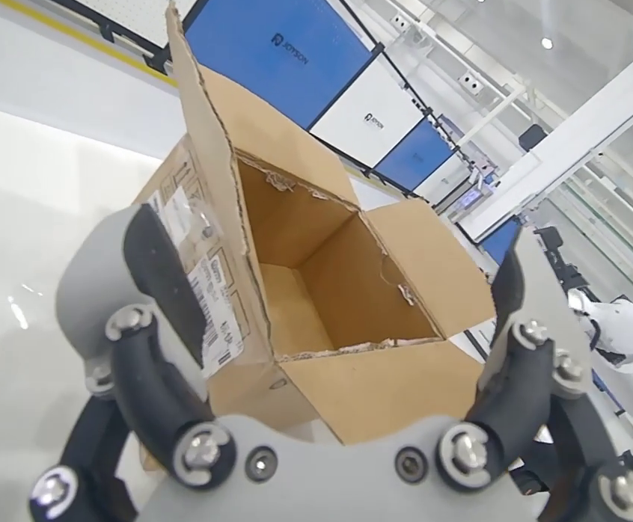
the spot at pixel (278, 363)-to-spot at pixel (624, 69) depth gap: 5.05 m
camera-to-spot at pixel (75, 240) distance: 0.36 m
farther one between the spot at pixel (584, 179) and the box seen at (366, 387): The spot at pixel (584, 179)
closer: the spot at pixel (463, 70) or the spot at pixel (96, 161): The spot at pixel (96, 161)
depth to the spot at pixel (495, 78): 6.56 m
